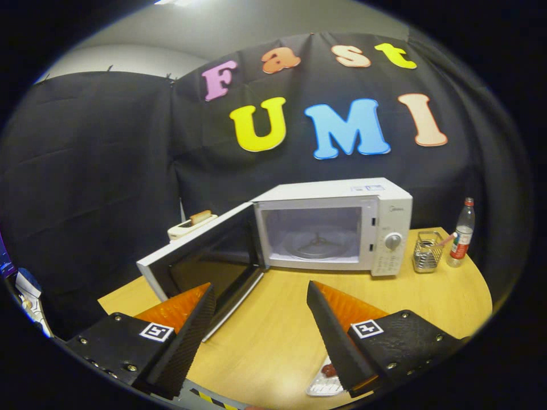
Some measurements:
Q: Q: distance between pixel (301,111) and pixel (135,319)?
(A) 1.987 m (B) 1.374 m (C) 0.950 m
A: (C) 0.950 m
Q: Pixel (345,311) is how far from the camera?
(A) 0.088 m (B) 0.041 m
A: (A) 0.088 m
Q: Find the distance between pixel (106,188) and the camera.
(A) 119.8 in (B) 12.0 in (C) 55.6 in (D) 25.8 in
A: (D) 25.8 in
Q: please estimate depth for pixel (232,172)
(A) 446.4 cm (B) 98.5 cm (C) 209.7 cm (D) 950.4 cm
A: (B) 98.5 cm
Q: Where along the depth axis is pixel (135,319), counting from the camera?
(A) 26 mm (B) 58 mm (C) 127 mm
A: (B) 58 mm
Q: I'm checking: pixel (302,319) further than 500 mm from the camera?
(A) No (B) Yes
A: (A) No
